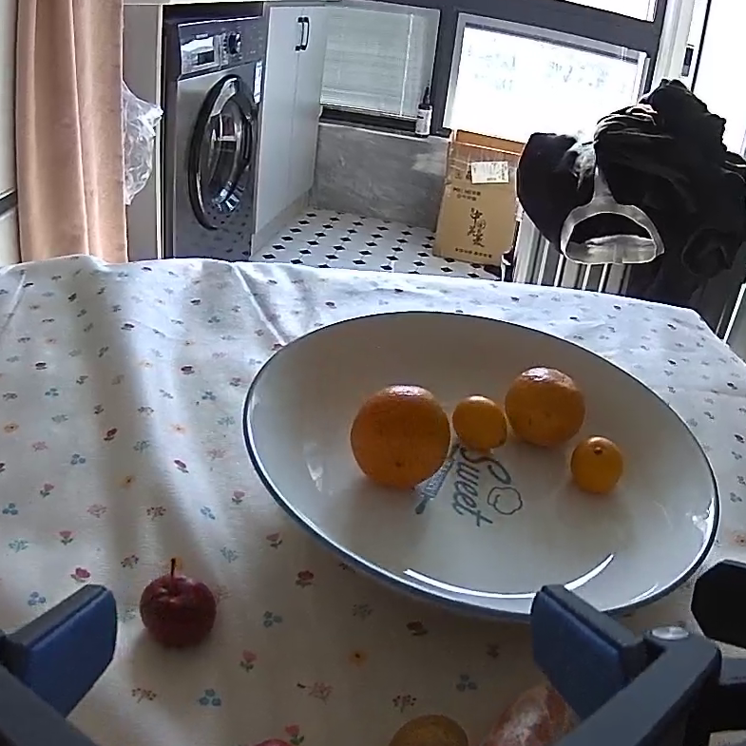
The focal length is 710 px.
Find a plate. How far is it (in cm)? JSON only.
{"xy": [668, 572], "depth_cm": 23.7}
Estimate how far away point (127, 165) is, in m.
1.388
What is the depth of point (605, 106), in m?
2.415
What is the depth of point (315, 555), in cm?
27.2
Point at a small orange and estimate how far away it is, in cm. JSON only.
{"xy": [480, 423], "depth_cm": 32.2}
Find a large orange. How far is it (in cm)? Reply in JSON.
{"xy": [399, 434], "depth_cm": 28.5}
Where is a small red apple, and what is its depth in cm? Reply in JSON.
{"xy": [176, 610], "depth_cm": 22.6}
